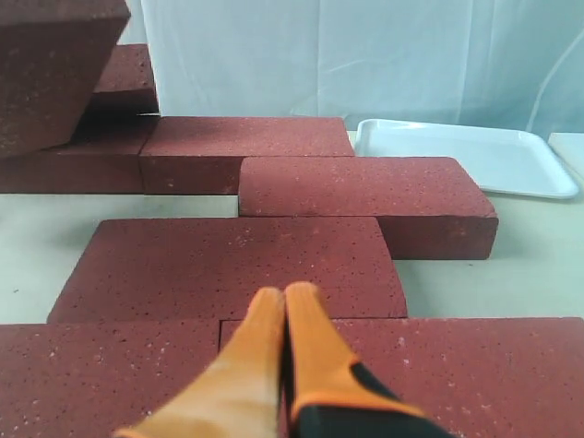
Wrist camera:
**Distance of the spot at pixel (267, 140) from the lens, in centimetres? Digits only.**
53.2

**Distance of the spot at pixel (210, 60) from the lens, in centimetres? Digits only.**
64.7

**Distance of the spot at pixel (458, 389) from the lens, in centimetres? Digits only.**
25.5

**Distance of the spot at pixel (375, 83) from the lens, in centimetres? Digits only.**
67.5

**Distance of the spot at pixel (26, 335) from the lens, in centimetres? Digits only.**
28.1

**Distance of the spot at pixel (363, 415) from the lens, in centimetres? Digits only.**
6.6

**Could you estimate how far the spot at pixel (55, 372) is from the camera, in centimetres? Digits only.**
26.0

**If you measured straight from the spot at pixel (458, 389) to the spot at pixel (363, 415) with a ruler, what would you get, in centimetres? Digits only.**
21.6

